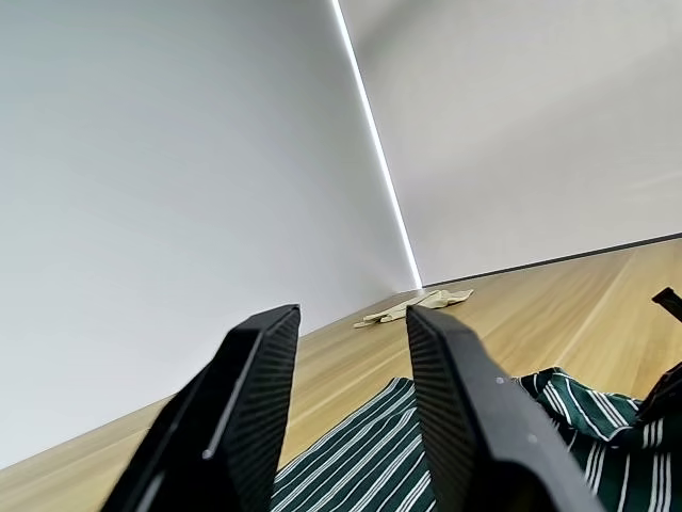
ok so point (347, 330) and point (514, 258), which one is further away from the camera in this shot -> My answer is point (514, 258).
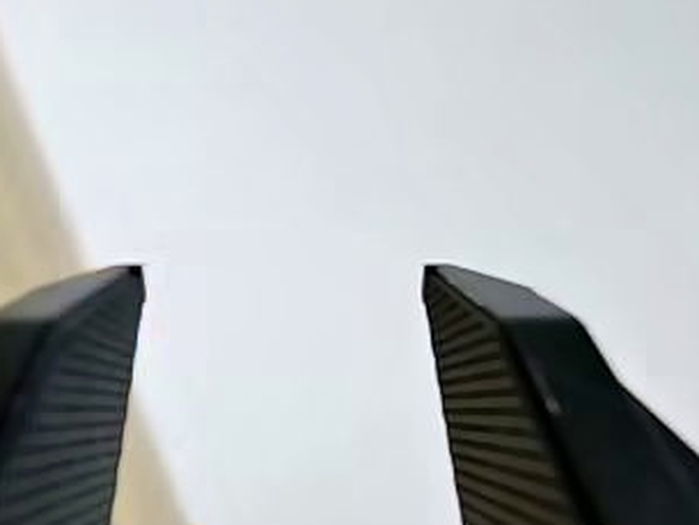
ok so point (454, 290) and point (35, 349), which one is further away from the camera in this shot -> My answer is point (454, 290).
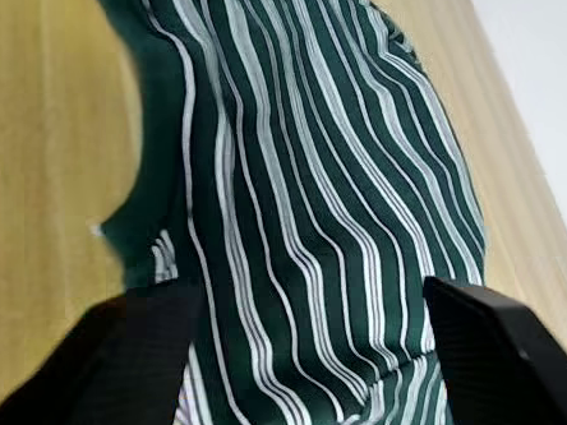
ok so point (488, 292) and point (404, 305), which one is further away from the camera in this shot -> My answer is point (404, 305).
